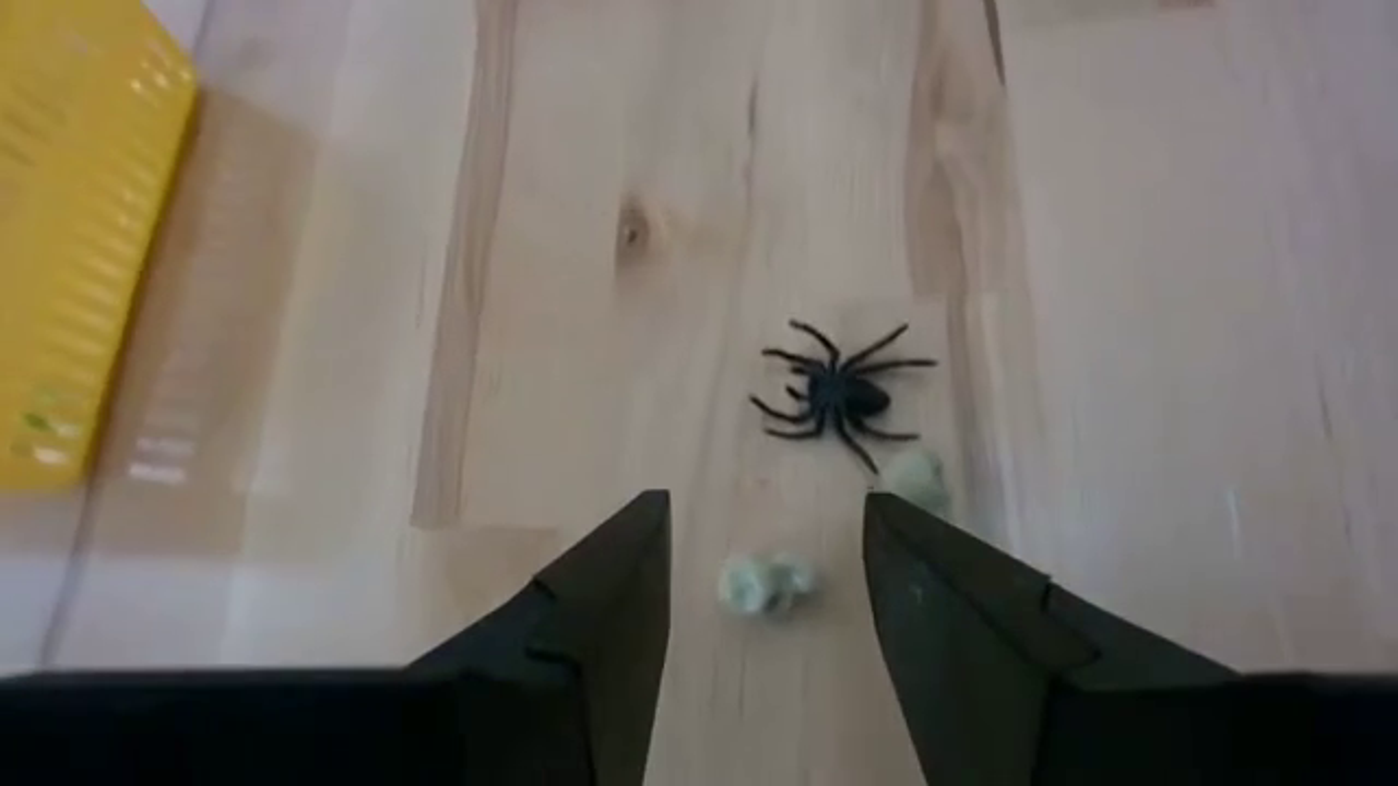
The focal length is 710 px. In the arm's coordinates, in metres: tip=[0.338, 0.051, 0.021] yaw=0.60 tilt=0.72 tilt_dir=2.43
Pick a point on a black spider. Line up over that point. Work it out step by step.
Black spider: pixel (835, 394)
Going straight down, the gripper lands at: (790, 547)
Error right in the picture ≈ 0.010 m
Error up in the picture ≈ 0.029 m
Picture right, in the arm's axes = (cos(yaw), sin(yaw)) = (cos(0.60), sin(0.60)) = (0.825, 0.565)
Picture up, in the arm's axes = (-sin(yaw), cos(yaw)) = (-0.565, 0.825)
Move = error right × picture right + error up × picture up = 0.010 × (0.825, 0.565) + 0.029 × (-0.565, 0.825) = (-0.008, 0.030) m
Goal = tip + move = (0.338, 0.051) + (-0.008, 0.030) = (0.330, 0.081) m
Length of the move = √((-0.008)² + 0.030²) = 0.031 m
Lined up already (within 0.02 m)? 0.031 ≥ 0.02, so no
